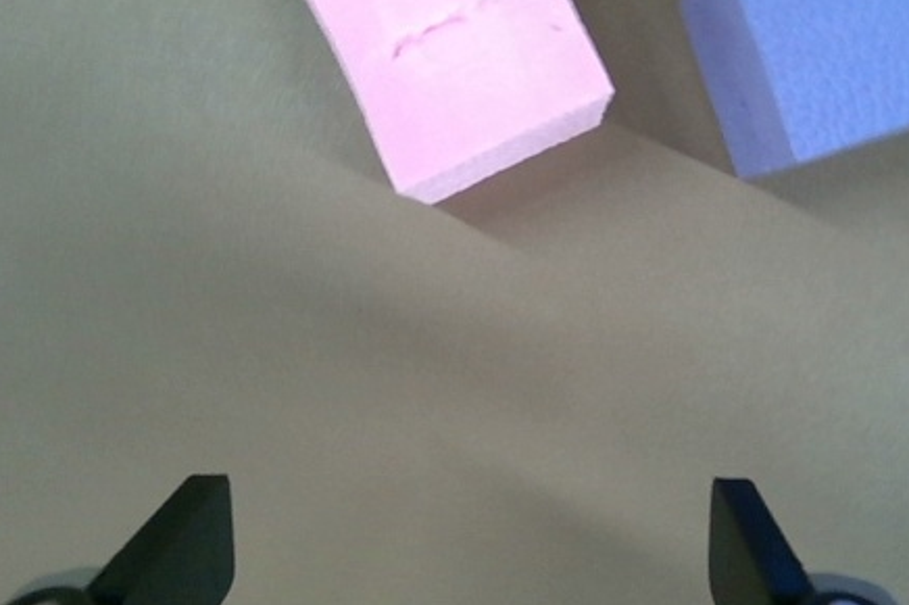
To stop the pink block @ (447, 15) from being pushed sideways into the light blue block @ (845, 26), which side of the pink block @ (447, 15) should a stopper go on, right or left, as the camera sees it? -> right
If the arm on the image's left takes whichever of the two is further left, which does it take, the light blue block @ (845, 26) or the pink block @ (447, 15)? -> the pink block
